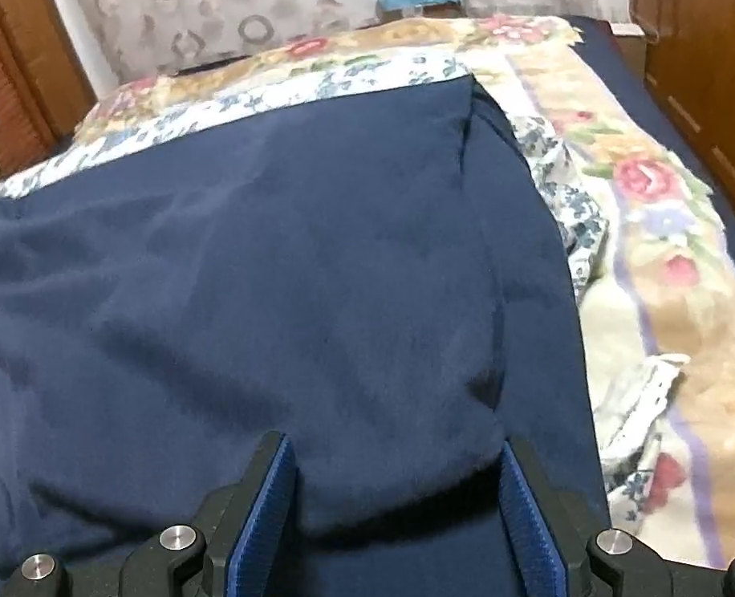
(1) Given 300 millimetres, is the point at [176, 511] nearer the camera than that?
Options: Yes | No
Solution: Yes
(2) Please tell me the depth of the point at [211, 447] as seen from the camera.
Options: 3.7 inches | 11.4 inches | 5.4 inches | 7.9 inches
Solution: 5.4 inches
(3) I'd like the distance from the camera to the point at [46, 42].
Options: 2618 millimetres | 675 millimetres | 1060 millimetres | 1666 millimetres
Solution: 1666 millimetres
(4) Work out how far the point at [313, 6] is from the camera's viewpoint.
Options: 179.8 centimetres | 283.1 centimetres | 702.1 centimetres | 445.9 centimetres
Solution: 179.8 centimetres
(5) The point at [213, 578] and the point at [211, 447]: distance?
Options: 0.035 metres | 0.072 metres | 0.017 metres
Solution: 0.072 metres
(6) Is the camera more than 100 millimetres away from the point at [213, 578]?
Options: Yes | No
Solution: No
